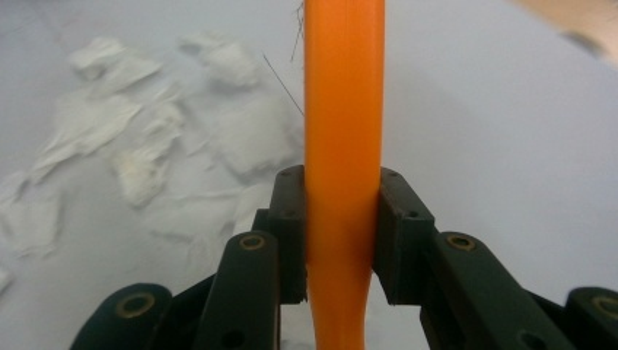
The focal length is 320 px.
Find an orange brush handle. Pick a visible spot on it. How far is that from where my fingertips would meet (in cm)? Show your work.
Where the fingertips would meet: pixel (333, 193), depth ~ 11.2 cm
Orange brush handle: pixel (344, 24), depth ~ 8.0 cm
Forward = object depth - fingertip depth = 8.0 - 11.2 = -3.2 cm
Right of the fingertips ~ 0.0 cm
Down from the fingertips ~ -4.5 cm
Straight-line distance = sqrt(forward**2 + right**2 + down**2) = sqrt((-3.2)**2 + 0.0**2 + (-4.5)**2) = 5.5 cm
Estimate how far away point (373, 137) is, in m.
0.09
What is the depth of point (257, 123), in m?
0.20
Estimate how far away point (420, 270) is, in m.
0.08
